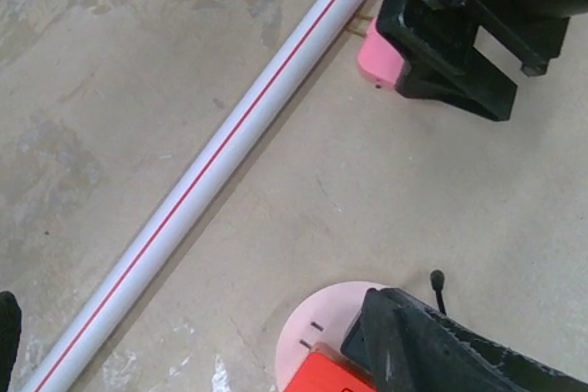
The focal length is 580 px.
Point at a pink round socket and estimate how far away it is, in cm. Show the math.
Location: (330, 308)
Edge pixels: (278, 389), (350, 281)
Apparent span = √((350 - 278)² + (389 - 281)²) = 130 px
Physical span ≈ 7.7 cm
Depth = focal length · physical span / apparent span = 580 · 7.7 / 130 = 34.4 cm
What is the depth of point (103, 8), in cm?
44.1
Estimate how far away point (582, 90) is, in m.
0.364
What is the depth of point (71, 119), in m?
0.430
